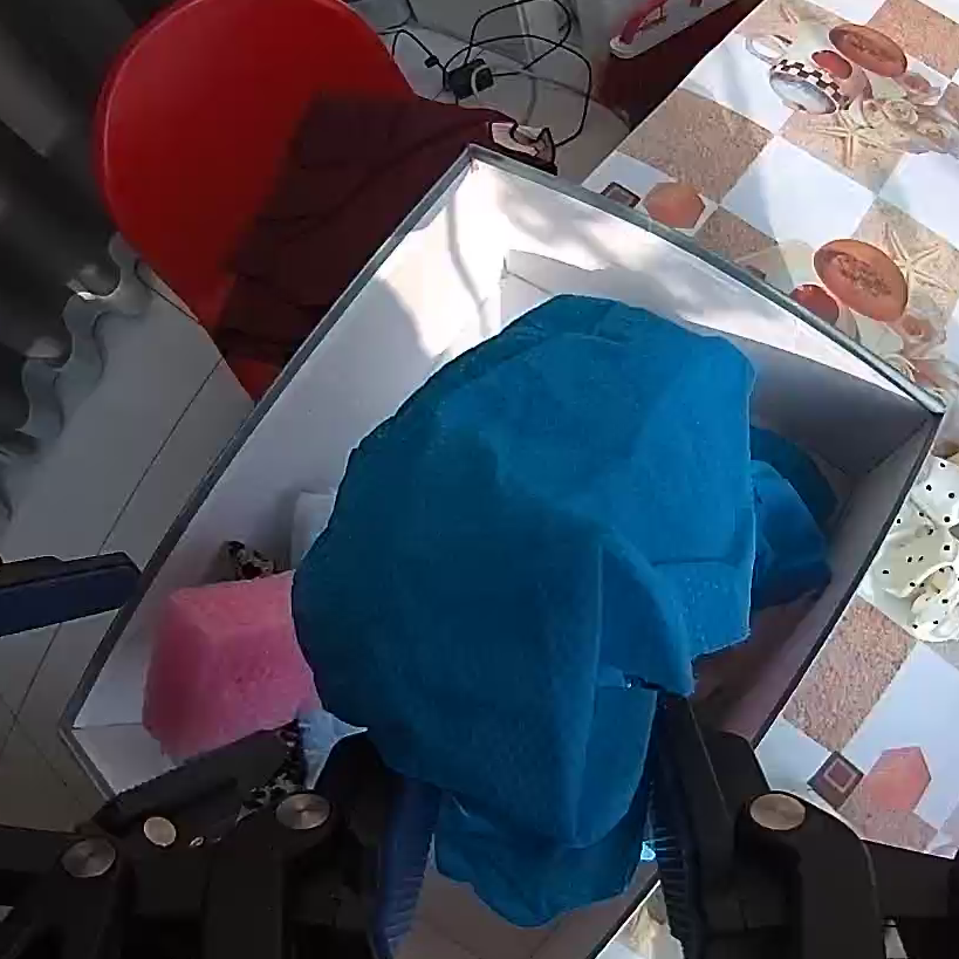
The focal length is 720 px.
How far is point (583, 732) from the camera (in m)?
0.078
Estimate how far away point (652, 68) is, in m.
0.831
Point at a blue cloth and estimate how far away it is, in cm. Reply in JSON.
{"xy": [532, 553], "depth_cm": 8.0}
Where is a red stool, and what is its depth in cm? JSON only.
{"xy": [206, 97], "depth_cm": 54.7}
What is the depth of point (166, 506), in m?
0.979
